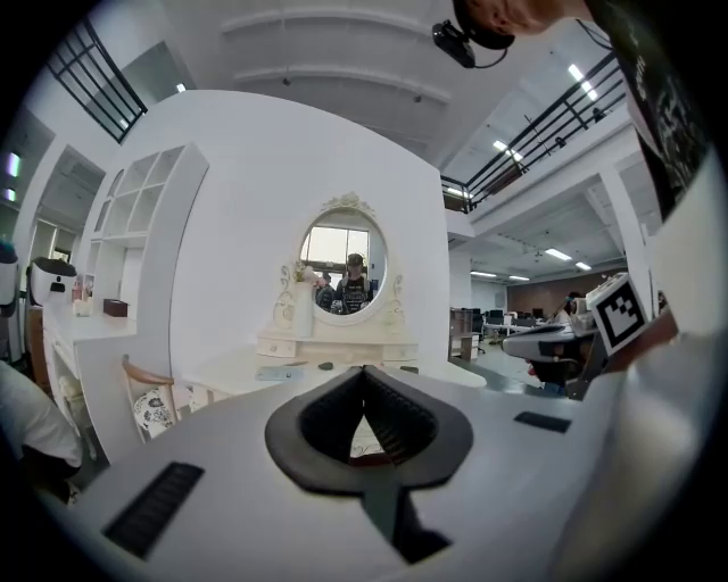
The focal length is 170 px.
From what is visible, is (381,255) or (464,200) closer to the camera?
(381,255)

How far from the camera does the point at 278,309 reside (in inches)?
30.44

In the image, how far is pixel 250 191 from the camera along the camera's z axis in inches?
32.77

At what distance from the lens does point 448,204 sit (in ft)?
10.247

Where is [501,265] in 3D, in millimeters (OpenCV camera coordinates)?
(4617, -706, 4755)

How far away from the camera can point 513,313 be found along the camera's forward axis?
5.035 meters

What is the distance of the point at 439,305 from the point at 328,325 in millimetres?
638

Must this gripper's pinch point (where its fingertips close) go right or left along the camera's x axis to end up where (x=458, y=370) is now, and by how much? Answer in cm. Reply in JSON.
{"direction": "right", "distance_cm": 38.8}

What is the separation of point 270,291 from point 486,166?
13.689ft

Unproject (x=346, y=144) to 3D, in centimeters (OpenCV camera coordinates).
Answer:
(-10.3, -95.1, 95.3)

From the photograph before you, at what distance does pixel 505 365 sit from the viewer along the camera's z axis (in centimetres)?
284.9

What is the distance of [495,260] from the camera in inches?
177.75

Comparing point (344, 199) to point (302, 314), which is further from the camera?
point (344, 199)

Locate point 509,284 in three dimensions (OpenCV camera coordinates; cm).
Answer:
(552.1, -7.1, 527.8)

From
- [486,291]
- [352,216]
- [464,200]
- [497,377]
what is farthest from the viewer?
[486,291]

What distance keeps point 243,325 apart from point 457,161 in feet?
16.723

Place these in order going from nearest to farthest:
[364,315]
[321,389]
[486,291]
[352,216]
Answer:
[321,389] < [364,315] < [352,216] < [486,291]

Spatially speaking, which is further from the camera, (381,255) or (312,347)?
(381,255)

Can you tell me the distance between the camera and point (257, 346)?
2.109 ft

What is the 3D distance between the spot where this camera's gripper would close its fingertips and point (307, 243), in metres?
0.859

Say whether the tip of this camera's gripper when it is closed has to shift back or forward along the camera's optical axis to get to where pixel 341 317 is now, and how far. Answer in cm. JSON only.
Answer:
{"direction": "forward", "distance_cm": 71.0}

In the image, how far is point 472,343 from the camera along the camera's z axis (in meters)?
3.772

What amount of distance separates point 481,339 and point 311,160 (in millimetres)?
6417

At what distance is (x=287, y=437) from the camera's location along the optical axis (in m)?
0.044

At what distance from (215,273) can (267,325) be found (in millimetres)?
427

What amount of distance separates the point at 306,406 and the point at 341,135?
142.7 centimetres

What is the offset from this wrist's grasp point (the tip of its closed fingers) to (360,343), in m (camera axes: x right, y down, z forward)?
(-0.016, 0.206, 0.643)
